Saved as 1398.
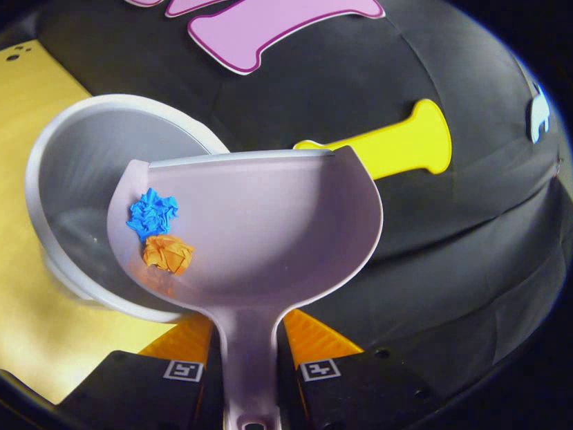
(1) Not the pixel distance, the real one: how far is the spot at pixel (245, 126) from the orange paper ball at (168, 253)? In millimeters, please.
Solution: About 248 mm.
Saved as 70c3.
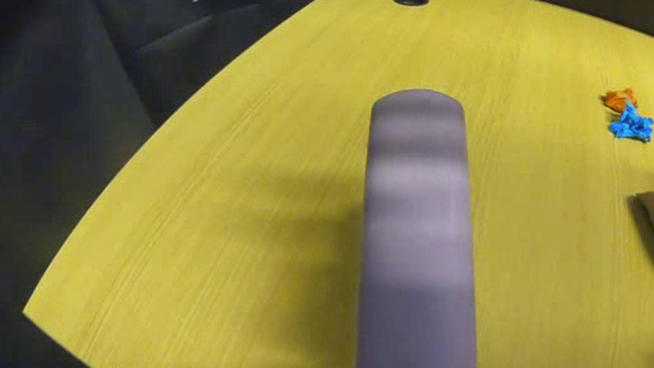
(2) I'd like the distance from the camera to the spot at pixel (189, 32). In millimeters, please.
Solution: 644 mm, roughly.
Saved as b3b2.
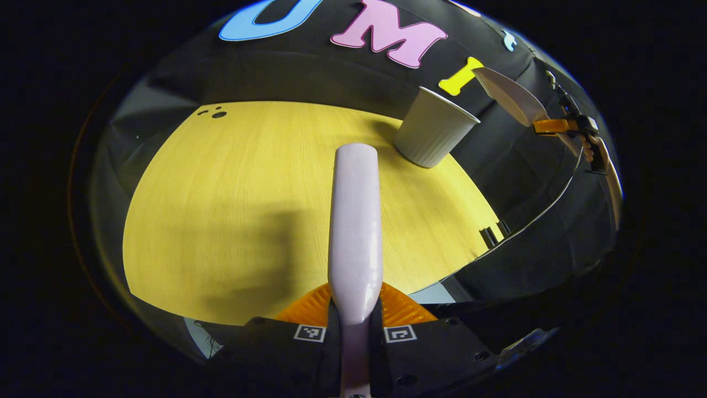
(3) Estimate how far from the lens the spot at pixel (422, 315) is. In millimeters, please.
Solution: 81 mm, roughly.
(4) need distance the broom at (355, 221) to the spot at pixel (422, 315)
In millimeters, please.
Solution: Looks like 84 mm.
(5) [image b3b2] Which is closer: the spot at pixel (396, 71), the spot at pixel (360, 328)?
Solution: The spot at pixel (360, 328) sits closer.
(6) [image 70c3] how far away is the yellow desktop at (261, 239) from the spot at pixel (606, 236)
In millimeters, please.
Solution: Close to 259 mm.
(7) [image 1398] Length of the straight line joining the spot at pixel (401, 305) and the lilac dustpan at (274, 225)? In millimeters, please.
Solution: It comes to 606 mm.
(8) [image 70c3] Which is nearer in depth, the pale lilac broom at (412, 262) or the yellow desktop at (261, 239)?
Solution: The pale lilac broom, I think.
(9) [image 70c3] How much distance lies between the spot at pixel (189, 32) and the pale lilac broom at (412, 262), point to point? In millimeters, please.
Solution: I get 690 mm.
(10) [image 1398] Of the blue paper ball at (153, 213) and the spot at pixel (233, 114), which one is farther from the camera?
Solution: It would be the spot at pixel (233, 114).
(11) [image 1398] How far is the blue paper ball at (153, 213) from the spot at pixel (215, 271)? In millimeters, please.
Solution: About 71 mm apart.
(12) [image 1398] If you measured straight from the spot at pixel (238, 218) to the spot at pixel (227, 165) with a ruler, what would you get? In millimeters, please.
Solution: Roughly 52 mm.
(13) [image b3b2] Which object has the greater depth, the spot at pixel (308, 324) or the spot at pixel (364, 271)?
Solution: The more distant is the spot at pixel (364, 271).
